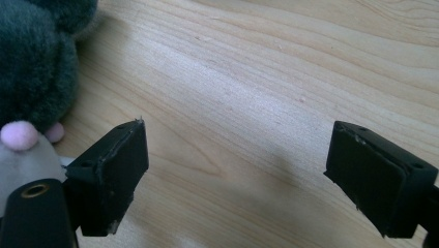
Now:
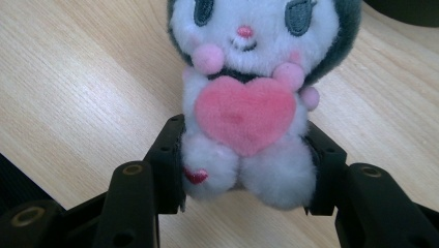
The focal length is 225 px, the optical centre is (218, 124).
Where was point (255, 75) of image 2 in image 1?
out of view
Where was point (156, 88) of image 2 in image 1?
out of view
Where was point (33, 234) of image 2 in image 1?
on the gripper
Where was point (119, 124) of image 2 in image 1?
out of view
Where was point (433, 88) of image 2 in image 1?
[289, 42]
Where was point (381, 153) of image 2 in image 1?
[259, 125]
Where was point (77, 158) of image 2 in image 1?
out of view
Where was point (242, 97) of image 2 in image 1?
out of view
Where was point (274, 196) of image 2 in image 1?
moved
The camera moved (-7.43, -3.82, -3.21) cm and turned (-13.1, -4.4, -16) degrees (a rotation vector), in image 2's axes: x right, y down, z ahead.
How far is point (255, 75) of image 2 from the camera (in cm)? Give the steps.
Same point in image 1: out of view, so can't triangulate
Estimated depth ≈ 7.2 cm
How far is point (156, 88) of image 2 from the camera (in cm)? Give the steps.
Same point in image 1: out of view, so can't triangulate
Estimated depth ≈ 14.3 cm
